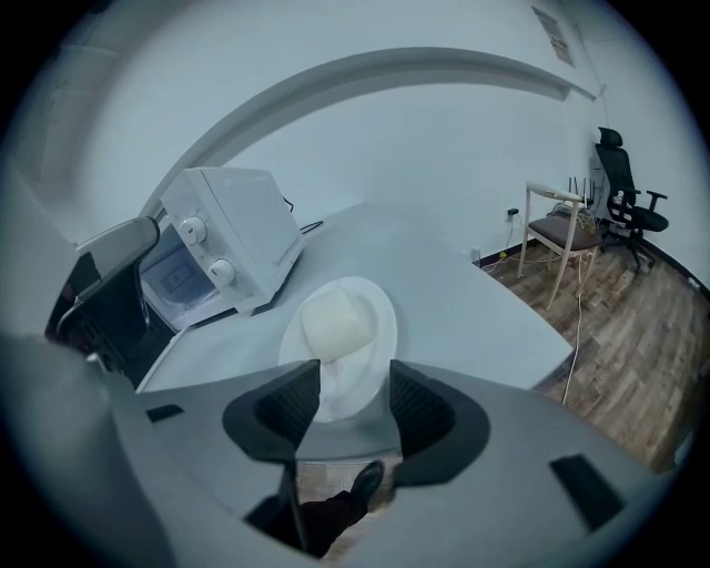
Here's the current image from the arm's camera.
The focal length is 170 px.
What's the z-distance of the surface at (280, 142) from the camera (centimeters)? 65.5 cm
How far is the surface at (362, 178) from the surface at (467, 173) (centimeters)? 62.8 cm
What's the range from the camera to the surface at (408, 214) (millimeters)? 901 mm
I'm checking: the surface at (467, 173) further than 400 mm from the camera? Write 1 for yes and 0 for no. 1
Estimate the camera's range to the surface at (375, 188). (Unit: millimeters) 815 mm
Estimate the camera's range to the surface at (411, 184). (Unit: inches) 32.0 in
